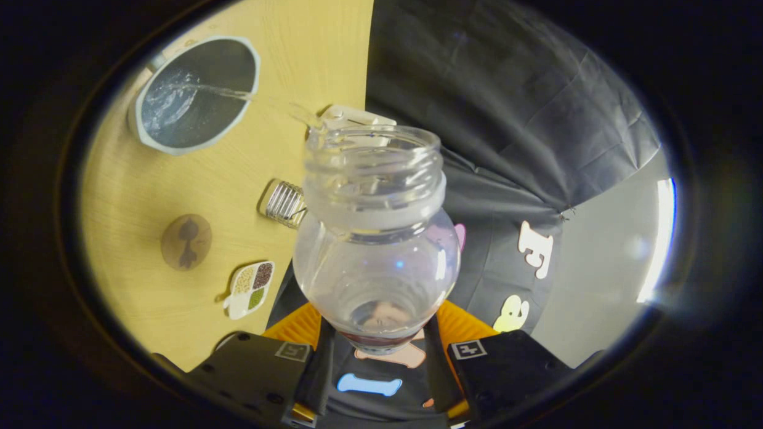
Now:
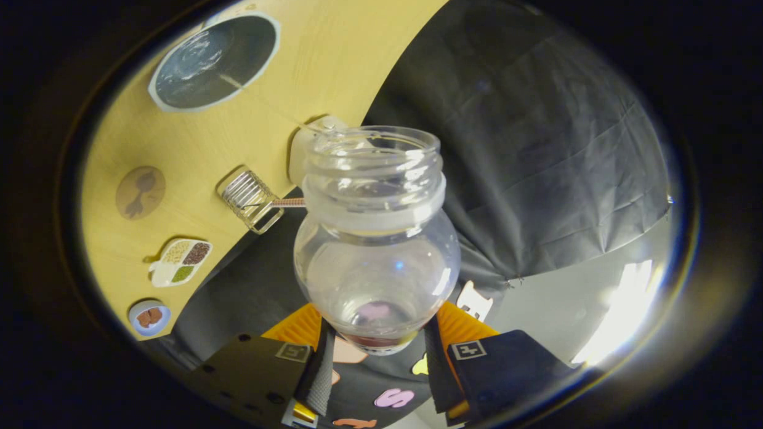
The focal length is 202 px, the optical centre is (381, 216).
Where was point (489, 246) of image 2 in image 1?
[532, 181]
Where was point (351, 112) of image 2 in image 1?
[352, 96]
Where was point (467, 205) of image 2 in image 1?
[496, 147]
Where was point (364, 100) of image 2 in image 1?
[358, 81]
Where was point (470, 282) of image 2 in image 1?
[525, 222]
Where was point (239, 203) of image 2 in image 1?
[286, 214]
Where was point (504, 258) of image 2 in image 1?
[550, 190]
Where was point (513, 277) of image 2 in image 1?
[565, 208]
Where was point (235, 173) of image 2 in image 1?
[270, 189]
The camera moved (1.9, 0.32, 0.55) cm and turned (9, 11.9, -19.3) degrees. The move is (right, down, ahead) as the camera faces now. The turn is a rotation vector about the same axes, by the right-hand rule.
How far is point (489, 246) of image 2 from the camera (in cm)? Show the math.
Match in image 1: (532, 181)
Lens distortion: too large to triangulate
Estimated depth ≈ 95.1 cm
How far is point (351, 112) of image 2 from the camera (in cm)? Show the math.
Match in image 1: (352, 96)
Lens distortion: too large to triangulate
Estimated depth ≈ 48.9 cm
